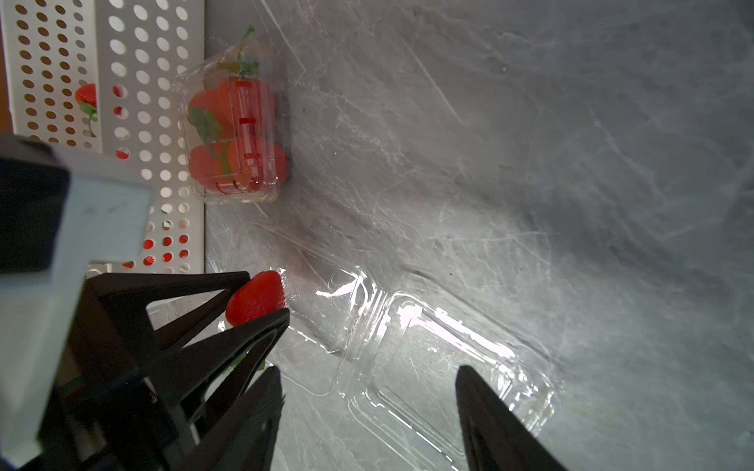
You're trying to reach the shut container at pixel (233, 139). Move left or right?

left

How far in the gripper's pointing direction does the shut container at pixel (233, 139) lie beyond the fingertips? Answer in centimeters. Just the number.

13.3

